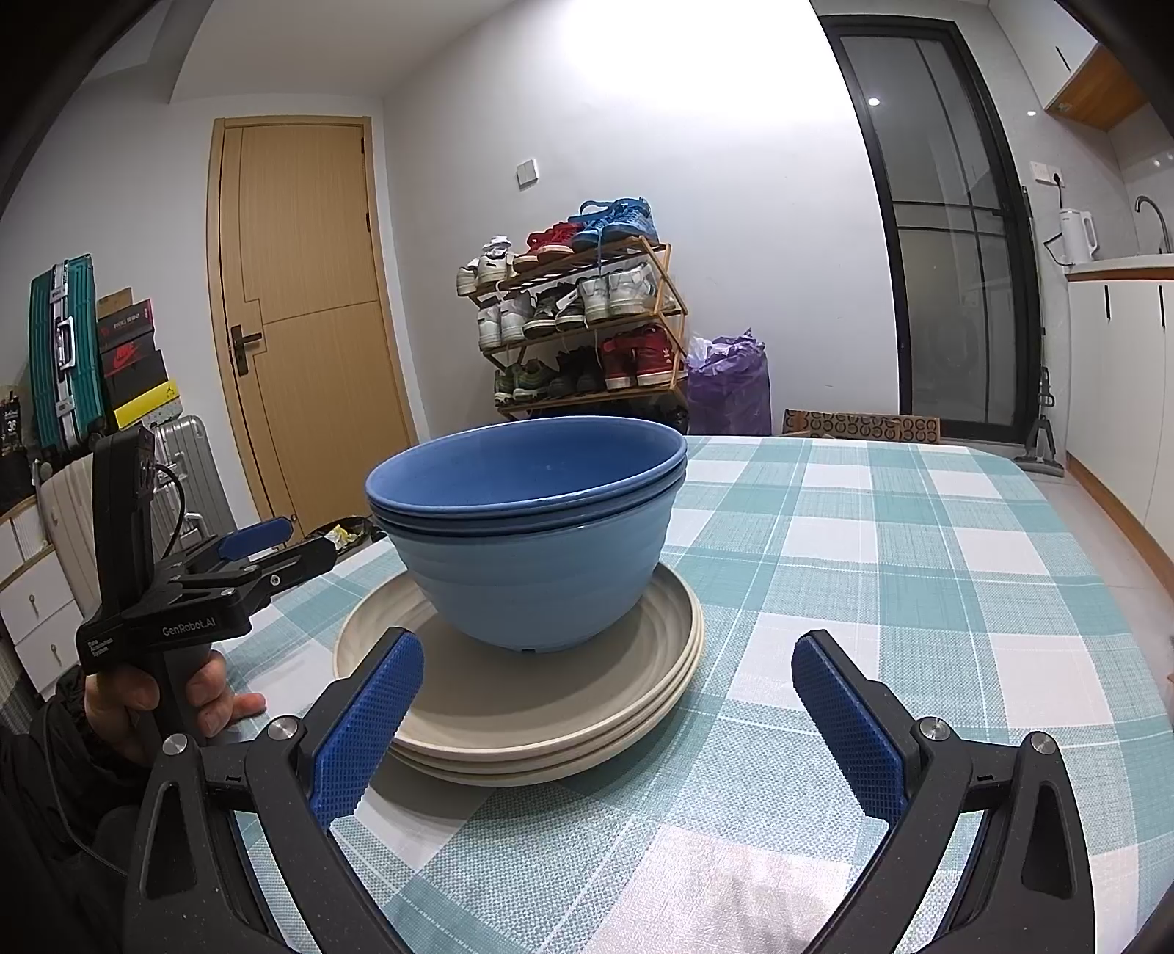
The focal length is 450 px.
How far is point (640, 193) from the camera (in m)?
1.219
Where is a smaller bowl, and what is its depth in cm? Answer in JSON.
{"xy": [593, 511], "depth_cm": 16.5}
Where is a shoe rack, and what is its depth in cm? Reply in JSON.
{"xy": [572, 266], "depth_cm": 125.7}
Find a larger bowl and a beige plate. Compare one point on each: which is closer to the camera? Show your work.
Larger bowl: pixel (544, 591), depth ≈ 17.8 cm
Beige plate: pixel (486, 704), depth ≈ 19.8 cm
Compare the depths: 17.8 < 19.8
Answer: larger bowl
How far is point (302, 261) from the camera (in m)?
1.478
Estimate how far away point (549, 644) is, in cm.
20.6
